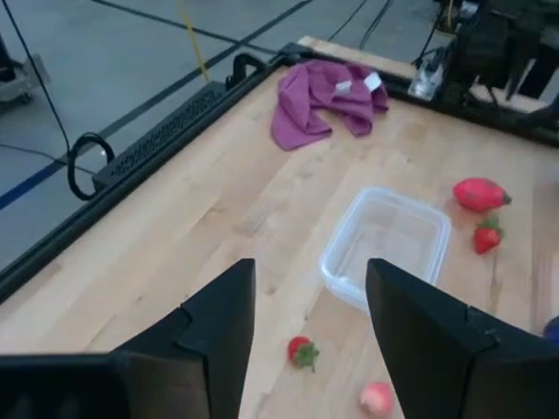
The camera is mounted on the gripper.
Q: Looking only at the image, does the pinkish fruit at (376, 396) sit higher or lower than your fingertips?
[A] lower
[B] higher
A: A
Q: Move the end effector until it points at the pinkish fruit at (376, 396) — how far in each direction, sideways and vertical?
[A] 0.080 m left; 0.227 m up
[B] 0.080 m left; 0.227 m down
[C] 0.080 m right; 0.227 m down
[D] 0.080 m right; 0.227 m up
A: C
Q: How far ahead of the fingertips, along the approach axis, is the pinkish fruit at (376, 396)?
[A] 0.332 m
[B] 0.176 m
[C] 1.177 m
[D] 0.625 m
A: B
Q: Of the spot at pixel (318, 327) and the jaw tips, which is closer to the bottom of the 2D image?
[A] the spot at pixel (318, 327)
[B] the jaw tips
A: A
